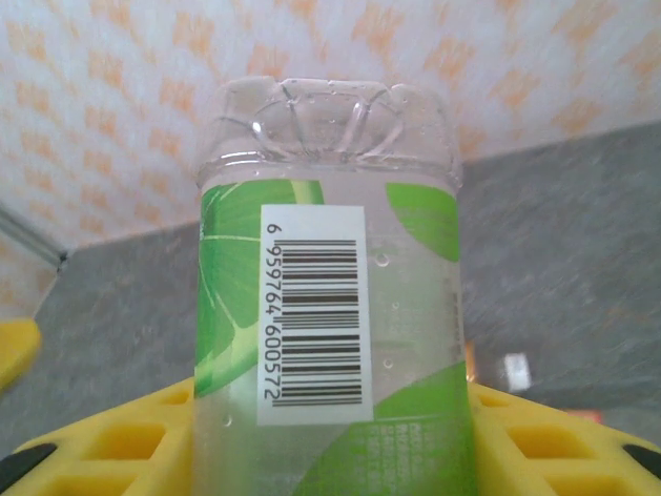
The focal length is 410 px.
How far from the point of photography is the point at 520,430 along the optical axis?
69 millimetres

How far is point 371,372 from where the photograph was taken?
6.5 centimetres

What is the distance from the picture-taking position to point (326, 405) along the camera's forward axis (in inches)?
2.46

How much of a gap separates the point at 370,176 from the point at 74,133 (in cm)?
71.4

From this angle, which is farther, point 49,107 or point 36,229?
point 36,229

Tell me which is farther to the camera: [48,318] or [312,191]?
[48,318]

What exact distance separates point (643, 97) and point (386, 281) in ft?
1.96

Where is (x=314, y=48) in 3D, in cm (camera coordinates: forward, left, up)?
(49.3, 1.9, 24.1)

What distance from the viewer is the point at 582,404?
36.1 cm

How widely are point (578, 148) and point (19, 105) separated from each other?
0.80 metres

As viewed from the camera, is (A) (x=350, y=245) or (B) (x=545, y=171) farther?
(B) (x=545, y=171)

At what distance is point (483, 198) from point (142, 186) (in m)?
0.56

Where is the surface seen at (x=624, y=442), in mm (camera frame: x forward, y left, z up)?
(64, -46, -31)

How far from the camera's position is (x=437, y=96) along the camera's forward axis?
523 mm

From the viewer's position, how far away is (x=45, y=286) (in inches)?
34.49

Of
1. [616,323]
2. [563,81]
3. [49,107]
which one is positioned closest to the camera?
[616,323]

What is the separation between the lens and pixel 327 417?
62mm

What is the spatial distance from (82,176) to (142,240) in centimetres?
15.0

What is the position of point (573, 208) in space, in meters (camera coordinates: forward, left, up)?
(0.482, -0.290, 0.047)

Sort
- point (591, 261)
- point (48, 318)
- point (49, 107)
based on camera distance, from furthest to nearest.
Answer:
point (48, 318)
point (49, 107)
point (591, 261)

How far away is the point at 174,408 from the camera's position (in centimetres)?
7.6

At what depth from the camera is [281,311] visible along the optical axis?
0.07 m

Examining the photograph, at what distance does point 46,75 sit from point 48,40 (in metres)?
0.06
